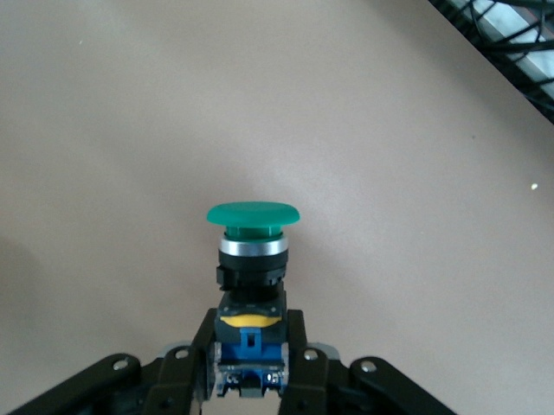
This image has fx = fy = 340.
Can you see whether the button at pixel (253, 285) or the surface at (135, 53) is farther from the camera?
the surface at (135, 53)
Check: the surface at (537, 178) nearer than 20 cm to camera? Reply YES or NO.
NO
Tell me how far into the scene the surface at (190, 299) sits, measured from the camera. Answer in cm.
about 35.3 cm
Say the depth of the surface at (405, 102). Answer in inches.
about 13.4 in
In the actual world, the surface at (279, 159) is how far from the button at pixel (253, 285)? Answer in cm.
about 22.5 cm
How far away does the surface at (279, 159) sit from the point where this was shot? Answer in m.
about 0.345 m
